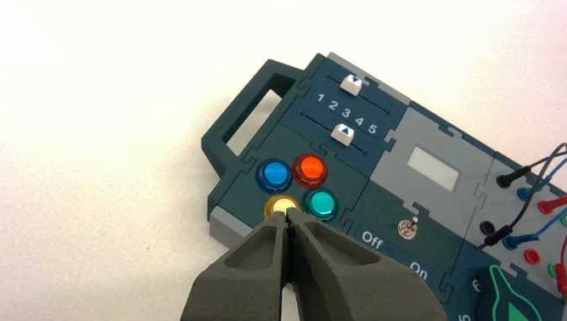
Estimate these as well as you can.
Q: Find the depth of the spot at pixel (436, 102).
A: 50.0 centimeters
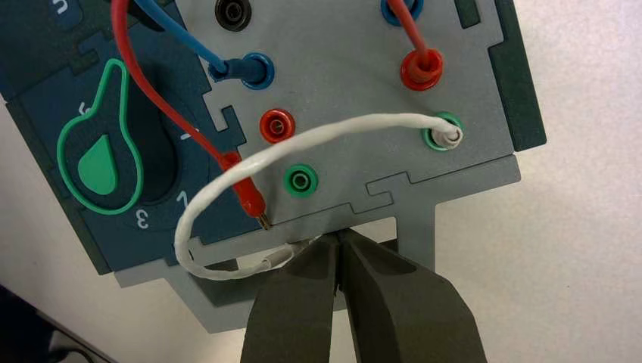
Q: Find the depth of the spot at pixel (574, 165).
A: 17.8 centimeters
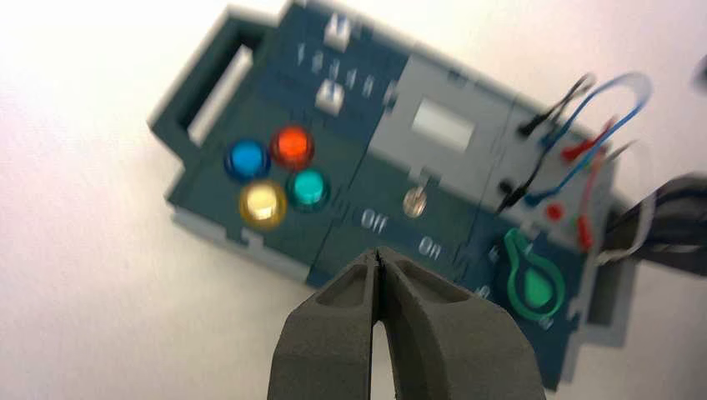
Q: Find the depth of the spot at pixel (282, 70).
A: 28.3 centimeters
